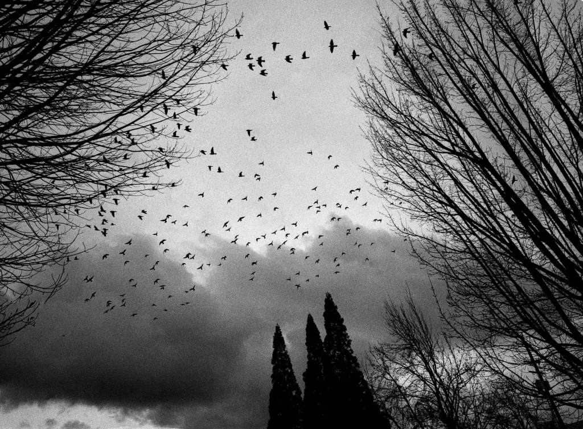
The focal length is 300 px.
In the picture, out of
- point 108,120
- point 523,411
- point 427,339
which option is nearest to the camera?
point 108,120

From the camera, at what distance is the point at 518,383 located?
11.2ft

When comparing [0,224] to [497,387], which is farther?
[497,387]

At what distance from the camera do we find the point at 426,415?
1003cm

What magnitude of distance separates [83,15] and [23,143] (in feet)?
4.33

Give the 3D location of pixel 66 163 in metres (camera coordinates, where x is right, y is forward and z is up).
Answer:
(-2.17, 2.93, 0.49)

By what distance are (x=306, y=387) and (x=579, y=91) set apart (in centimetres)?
3262

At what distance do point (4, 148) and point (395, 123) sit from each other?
4.21 metres

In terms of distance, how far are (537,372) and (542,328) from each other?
1.47 meters

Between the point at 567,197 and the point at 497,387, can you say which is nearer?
the point at 567,197

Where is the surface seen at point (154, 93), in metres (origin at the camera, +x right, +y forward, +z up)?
(-1.39, 3.09, 1.23)

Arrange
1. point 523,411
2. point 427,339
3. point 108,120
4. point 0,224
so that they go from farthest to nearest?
point 427,339 → point 523,411 → point 0,224 → point 108,120

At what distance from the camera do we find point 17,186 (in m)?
3.01

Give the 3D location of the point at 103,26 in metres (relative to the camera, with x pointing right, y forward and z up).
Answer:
(-1.80, 2.90, 1.80)

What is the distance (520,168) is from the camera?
2641 mm

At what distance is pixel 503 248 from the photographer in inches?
115

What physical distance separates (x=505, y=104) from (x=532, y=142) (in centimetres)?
56

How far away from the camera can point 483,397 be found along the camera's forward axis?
9648mm

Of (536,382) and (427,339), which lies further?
(427,339)

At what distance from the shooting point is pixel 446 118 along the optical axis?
127 inches

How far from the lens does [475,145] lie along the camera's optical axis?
301cm

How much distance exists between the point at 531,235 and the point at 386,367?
1009cm

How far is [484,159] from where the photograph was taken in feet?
9.52
